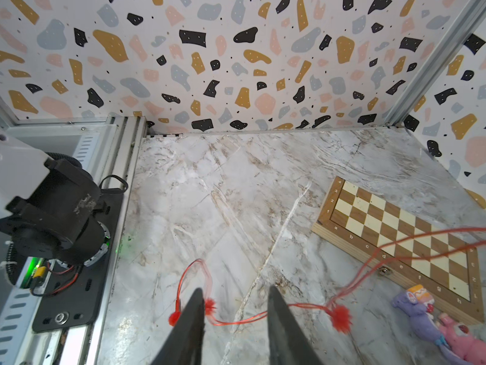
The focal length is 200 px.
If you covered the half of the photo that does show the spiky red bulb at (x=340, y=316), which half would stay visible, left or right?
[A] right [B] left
B
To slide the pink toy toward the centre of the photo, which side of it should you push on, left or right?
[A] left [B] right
B
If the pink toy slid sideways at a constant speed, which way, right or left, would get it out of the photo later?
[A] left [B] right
A
